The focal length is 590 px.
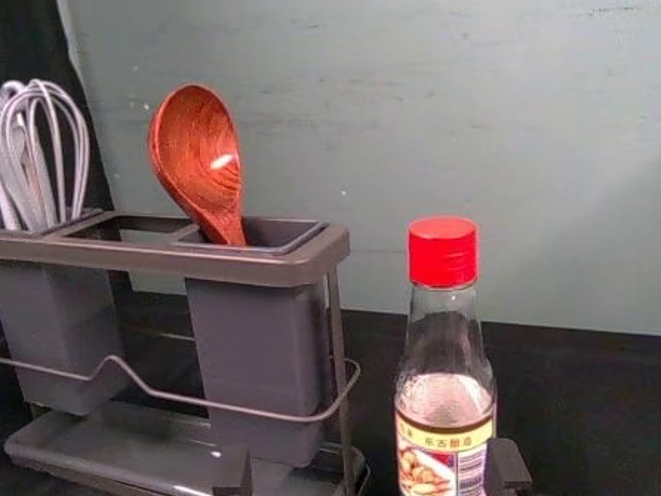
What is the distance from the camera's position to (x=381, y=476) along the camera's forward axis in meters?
0.36

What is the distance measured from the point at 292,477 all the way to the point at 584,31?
0.62 m

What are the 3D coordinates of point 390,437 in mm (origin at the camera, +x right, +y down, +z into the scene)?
(40, 127, 392)

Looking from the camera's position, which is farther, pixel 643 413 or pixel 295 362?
pixel 643 413

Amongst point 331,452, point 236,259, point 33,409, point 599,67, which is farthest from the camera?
point 599,67

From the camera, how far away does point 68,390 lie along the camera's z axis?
350 millimetres

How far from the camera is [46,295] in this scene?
1.087 feet

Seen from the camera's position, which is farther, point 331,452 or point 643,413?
point 643,413

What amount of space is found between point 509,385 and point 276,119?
55.6 cm

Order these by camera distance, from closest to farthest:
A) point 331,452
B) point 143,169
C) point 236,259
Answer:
point 236,259
point 331,452
point 143,169

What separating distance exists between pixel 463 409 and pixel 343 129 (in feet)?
2.06

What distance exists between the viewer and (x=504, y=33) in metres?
0.71

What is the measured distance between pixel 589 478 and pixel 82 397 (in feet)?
1.00

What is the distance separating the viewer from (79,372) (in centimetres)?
35.2

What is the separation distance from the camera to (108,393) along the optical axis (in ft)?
1.22

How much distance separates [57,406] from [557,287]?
655 mm

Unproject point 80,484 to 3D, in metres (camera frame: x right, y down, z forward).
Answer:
(-0.155, 0.147, 0.359)

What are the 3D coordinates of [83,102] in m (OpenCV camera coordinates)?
(-0.398, -0.235, 0.936)

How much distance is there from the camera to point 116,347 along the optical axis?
1.235ft

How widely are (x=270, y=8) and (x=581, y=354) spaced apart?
0.61m

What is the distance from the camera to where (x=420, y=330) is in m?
0.25

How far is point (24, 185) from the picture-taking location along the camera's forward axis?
1.114 ft
